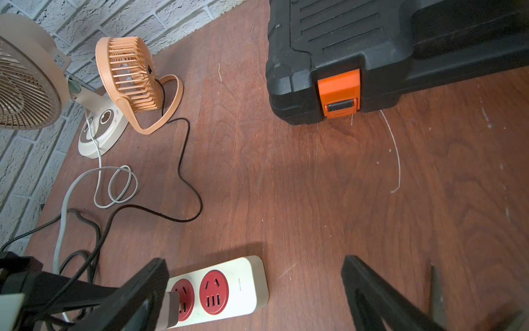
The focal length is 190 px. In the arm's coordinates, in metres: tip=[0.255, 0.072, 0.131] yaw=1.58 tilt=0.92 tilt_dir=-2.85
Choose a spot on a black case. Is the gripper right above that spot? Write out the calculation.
Black case: at (416, 45)
Going straight down, the gripper lands at: (296, 259)
Gap right in the image ≈ 0.125 m
Gap up in the image ≈ 0.157 m
Image right, in the arm's axes = (cos(yaw), sin(yaw)) = (cos(1.58), sin(1.58)) = (-0.009, 1.000)
Image up, in the arm's axes = (-sin(yaw), cos(yaw)) = (-1.000, -0.009)
Move = gap right * image right + gap up * image up = 0.125 * (-0.009, 1.000) + 0.157 * (-1.000, -0.009) = (-0.158, 0.124) m
Target = tip + move = (0.255, 0.072) + (-0.158, 0.124) = (0.097, 0.196) m
Length of the move = sqrt((-0.158)^2 + 0.124^2) = 0.201 m
Lined up (within 0.02 m)? 0.201 >= 0.02, so no
